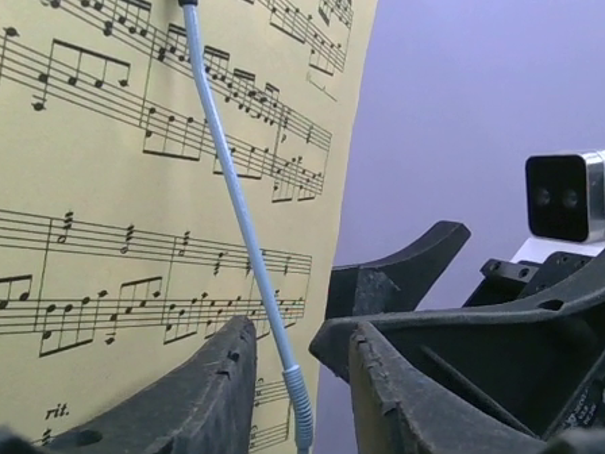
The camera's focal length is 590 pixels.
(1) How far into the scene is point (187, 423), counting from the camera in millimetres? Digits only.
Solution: 79
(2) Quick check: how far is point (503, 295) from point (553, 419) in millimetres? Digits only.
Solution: 94
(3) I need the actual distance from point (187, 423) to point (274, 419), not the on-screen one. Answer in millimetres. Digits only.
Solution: 132
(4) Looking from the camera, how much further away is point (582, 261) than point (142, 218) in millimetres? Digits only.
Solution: 94
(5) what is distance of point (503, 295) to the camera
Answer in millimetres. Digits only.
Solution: 275
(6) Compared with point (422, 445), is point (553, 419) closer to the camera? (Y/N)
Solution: N
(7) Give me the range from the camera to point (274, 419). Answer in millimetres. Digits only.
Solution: 204
